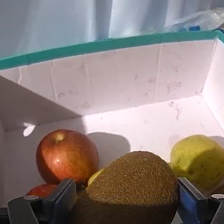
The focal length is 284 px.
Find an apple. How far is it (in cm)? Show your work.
Location: (65, 155)
Endpoints: (35, 156), (98, 158)
Apparent span = √((98 - 35)² + (158 - 156)²) = 63 px
True span ≈ 6.2 cm
Distance from the camera = focal length · true span / apparent span = 284 · 6.2 / 63 = 27.9 cm
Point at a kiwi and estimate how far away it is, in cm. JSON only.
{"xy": [127, 206], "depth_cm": 11.8}
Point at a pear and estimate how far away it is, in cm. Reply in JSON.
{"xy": [198, 160], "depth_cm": 25.4}
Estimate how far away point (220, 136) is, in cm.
34.6
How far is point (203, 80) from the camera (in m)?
0.378
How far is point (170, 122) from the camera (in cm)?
36.0
